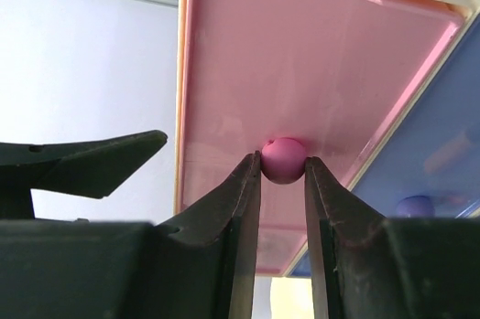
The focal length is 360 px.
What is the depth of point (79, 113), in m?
0.81
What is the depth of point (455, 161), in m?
0.16
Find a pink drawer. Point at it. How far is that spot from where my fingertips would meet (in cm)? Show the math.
Where the fingertips would meet: pixel (283, 162), depth ~ 14.9 cm
Pink drawer: pixel (275, 51), depth ~ 11.8 cm
Ahead = object depth - fingertip depth = 11.8 - 14.9 = -3.1 cm
Right of the fingertips ~ -0.2 cm
Down from the fingertips ~ -4.0 cm
Total distance = sqrt(ahead**2 + right**2 + down**2) = sqrt((-3.1)**2 + (-0.2)**2 + (-4.0)**2) = 5.1 cm
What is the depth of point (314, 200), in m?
0.10
